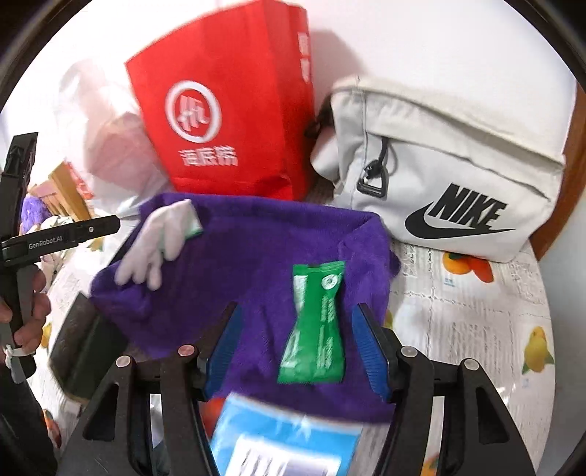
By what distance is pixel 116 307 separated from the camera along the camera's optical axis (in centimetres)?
20.0

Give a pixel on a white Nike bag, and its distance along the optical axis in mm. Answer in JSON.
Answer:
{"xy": [447, 176], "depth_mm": 178}

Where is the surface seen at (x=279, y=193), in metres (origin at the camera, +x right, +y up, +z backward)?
(-0.023, 0.070, -0.280)

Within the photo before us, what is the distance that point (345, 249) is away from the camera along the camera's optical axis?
0.239 metres

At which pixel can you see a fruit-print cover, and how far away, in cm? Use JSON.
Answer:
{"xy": [476, 330], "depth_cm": 17.7}

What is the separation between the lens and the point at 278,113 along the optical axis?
20.0 centimetres

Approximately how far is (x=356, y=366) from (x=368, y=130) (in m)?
0.216

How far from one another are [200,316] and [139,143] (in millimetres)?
312

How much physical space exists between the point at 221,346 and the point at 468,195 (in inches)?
9.63

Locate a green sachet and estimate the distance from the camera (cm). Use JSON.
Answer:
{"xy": [317, 330], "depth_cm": 18.7}

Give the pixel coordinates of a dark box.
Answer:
[84, 348]

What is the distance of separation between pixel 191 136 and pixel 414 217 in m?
0.285

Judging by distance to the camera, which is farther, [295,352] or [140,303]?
[140,303]

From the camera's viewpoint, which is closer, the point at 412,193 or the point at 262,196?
the point at 412,193

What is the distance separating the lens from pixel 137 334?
17.0 cm

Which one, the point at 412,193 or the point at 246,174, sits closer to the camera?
the point at 412,193

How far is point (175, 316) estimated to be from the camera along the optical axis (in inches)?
8.53

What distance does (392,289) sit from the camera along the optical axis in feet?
0.736

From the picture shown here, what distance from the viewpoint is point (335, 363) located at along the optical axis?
16.0 cm

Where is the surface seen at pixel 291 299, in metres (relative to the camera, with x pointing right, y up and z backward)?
(-0.006, -0.051, -0.222)

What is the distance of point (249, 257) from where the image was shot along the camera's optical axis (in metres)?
0.261

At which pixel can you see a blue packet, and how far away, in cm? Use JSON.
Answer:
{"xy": [286, 439], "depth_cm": 9.8}
